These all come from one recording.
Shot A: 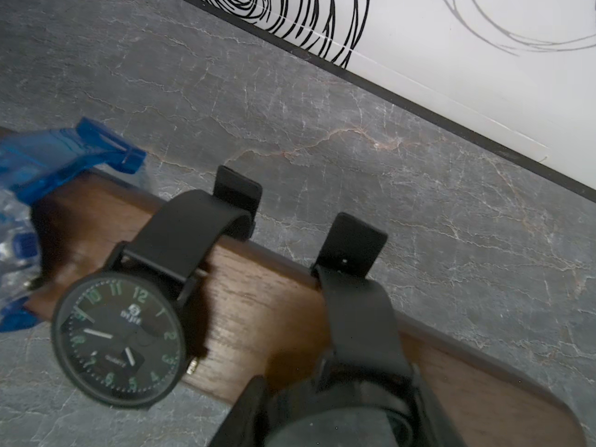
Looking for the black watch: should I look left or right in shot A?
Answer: left
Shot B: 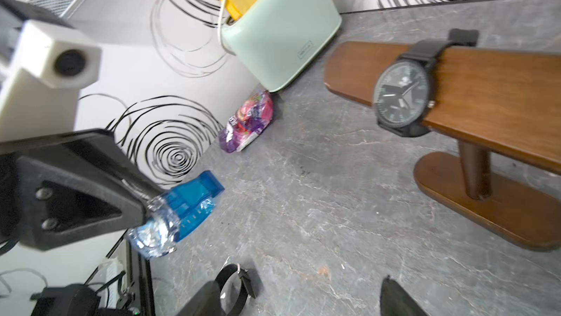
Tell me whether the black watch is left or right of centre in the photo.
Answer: right
